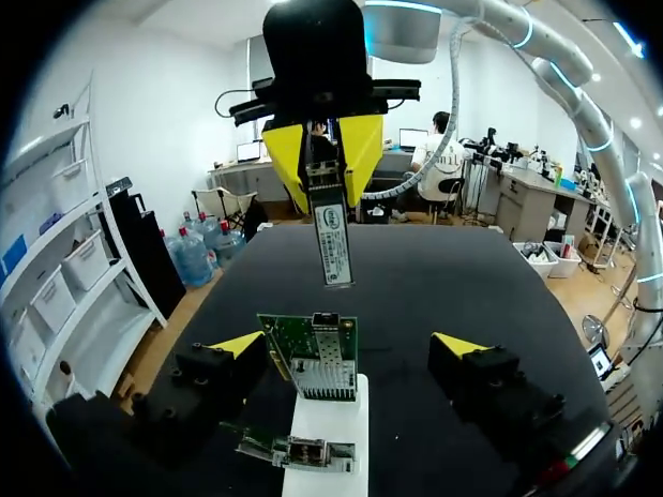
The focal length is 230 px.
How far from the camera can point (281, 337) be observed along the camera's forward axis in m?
0.147

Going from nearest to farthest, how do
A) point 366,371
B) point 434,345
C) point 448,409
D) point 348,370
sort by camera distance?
point 434,345
point 348,370
point 448,409
point 366,371

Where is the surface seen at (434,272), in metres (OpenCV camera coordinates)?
(0.194, 0.045, 0.394)

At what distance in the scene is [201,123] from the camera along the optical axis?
198.9cm

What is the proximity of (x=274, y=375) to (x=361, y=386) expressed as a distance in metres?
0.108

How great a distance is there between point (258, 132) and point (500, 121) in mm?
3322

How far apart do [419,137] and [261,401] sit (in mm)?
2694

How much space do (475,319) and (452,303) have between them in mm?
49

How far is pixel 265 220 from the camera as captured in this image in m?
2.214

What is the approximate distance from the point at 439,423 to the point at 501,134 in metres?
3.309

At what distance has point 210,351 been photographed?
0.082 metres

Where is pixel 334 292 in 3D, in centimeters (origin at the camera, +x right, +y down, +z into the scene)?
(0.5, 7.5, 37.4)

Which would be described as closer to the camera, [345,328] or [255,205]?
[345,328]

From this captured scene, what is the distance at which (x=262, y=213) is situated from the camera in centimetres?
221.5

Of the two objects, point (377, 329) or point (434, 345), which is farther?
point (377, 329)

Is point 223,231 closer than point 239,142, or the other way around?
point 223,231

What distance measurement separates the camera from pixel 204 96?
6.203 feet

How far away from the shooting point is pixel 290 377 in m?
0.178

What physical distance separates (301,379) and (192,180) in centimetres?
252.2

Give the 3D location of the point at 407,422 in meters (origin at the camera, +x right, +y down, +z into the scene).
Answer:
(0.077, 0.186, 0.177)

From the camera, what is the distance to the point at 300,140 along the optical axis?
5.01 inches

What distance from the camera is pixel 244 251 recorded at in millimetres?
518

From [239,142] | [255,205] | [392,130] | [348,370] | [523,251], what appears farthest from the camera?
[239,142]
